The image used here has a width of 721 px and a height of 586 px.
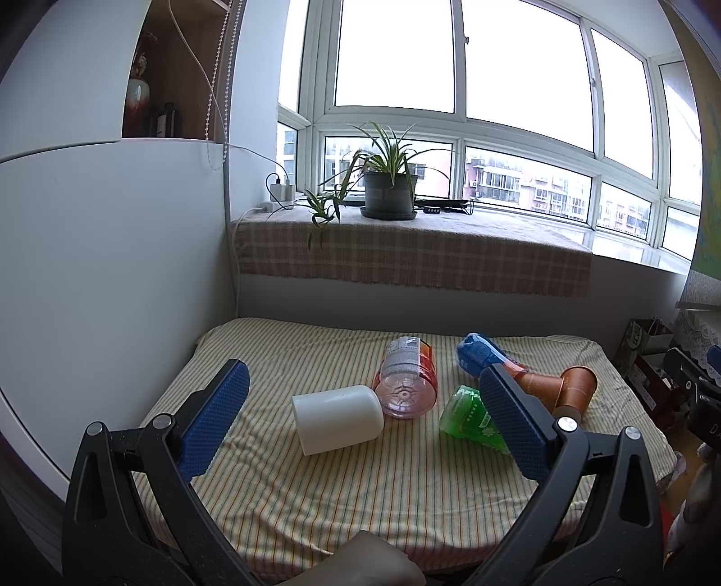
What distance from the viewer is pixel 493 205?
1.263 meters

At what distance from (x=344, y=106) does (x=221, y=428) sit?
139.2 centimetres

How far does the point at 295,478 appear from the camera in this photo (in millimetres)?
251

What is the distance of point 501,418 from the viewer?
8.2cm

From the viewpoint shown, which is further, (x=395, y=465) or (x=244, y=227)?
(x=244, y=227)

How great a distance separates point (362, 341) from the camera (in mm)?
519

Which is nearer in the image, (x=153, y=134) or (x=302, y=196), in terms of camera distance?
(x=153, y=134)

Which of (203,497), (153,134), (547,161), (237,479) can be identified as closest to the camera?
(203,497)

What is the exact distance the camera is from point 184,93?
0.449 m

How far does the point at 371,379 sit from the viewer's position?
1.382ft

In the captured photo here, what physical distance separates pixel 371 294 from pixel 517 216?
0.965m

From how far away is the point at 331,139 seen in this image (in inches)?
48.43

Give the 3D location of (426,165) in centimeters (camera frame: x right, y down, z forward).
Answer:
(31.2, -59.0, 124.2)

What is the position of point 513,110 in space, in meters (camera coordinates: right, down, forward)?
(0.788, -0.915, 1.072)

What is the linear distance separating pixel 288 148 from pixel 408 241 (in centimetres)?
83.9

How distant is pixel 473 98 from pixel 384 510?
155.0cm

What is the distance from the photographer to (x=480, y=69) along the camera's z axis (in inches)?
39.47

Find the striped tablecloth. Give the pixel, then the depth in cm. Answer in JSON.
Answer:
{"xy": [406, 487], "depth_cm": 24.5}
